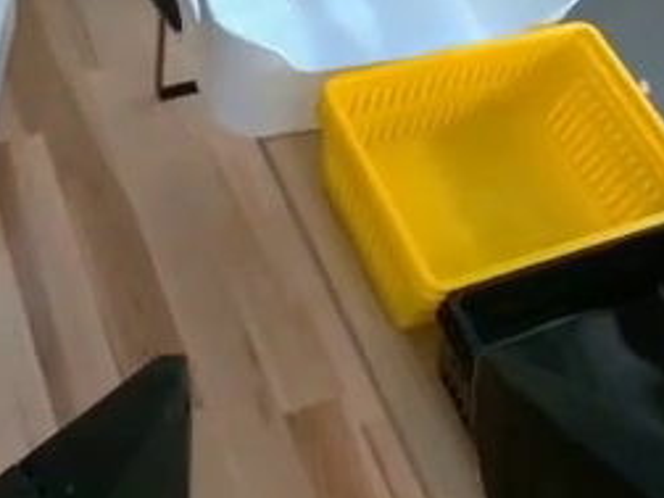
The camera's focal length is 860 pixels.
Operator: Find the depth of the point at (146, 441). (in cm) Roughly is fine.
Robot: 8
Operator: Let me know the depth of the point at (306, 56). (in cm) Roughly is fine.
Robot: 50
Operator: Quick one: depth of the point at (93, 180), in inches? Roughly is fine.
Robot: 23
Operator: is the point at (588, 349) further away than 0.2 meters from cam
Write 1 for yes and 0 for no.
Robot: 1
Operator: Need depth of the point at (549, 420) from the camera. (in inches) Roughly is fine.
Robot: 3
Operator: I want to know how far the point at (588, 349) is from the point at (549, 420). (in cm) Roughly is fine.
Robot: 34
